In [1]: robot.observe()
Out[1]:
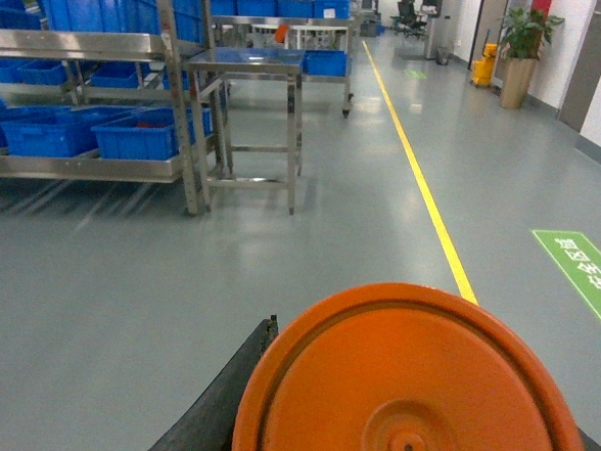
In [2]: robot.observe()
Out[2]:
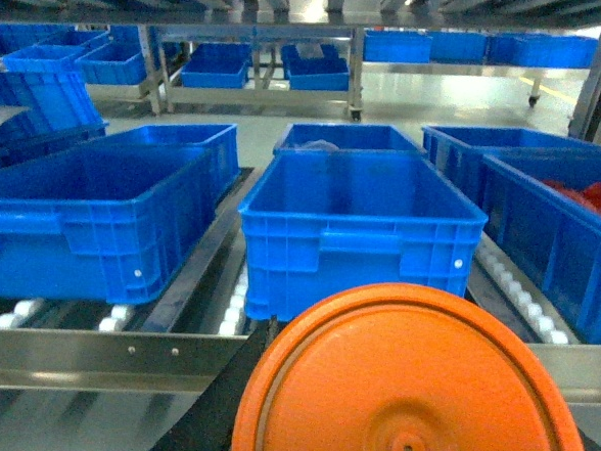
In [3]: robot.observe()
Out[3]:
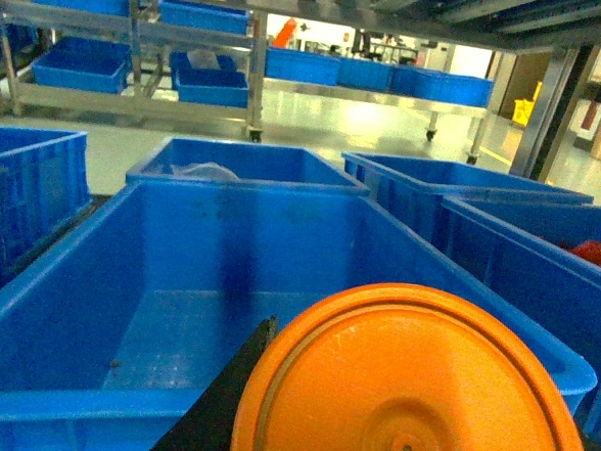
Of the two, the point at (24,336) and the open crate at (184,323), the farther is the open crate at (184,323).
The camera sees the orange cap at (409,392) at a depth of 5.9 centimeters.
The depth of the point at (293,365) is 6.4 centimeters.
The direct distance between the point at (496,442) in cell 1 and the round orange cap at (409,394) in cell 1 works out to 1.6 centimeters.
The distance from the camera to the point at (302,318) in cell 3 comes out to 7.1 centimeters.
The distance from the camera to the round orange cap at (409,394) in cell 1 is 6.6 centimeters.
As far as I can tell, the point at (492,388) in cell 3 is 6.2 centimeters from the camera.
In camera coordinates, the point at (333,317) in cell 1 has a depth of 6.9 centimeters.
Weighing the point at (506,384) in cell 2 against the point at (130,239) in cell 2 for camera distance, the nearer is the point at (506,384) in cell 2.
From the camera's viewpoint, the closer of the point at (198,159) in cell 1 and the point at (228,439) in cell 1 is the point at (228,439) in cell 1.
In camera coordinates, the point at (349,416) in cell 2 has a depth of 6.6 centimeters.
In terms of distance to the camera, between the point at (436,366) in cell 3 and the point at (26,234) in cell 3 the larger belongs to the point at (26,234) in cell 3.
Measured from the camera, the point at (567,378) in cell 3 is 21.6 centimeters away.
